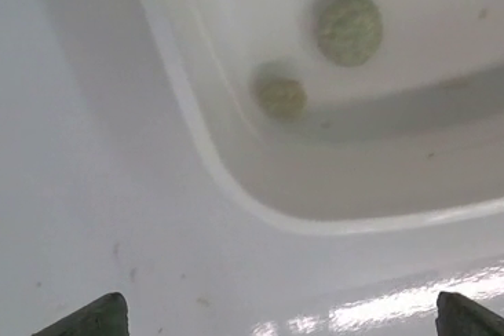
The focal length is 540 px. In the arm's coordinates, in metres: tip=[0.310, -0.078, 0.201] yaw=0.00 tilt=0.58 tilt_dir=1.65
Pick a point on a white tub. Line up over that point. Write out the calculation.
White tub: pixel (492, 116)
Spot straight below the gripper: (295, 211)
Offset right in the picture ≈ 0.111 m
Offset up in the picture ≈ 0.039 m
Picture right, in the arm's axes = (cos(yaw), sin(yaw)) = (cos(0.00), sin(0.00)) = (1.000, 0.000)
Picture up, in the arm's axes = (-sin(yaw), cos(yaw)) = (0.000, 1.000)
Move = offset right × picture right + offset up × picture up = 0.111 × (1.000, 0.000) + 0.039 × (0.000, 1.000) = (0.111, 0.039) m
New position = tip + move = (0.310, -0.078) + (0.111, 0.039) = (0.421, -0.039) m
Distance to move = √(0.111² + 0.039²) = 0.118 m
Lined up before the move (within 0.02 m)? 0.118 ≥ 0.02, so no
